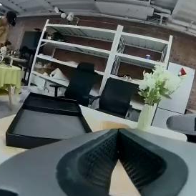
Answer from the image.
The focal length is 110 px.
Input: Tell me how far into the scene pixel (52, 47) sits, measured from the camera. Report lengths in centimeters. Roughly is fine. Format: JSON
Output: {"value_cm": 295}
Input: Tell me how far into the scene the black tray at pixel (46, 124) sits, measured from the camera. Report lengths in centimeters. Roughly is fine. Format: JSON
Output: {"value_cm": 36}
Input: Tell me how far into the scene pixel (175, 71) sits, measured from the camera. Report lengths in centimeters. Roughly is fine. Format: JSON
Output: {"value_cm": 153}
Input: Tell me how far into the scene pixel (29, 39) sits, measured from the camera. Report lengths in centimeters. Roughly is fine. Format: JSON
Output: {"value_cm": 293}
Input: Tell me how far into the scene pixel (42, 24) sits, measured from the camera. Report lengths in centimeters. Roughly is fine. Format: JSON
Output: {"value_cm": 319}
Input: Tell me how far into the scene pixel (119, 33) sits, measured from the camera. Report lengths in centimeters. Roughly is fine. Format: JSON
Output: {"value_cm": 175}
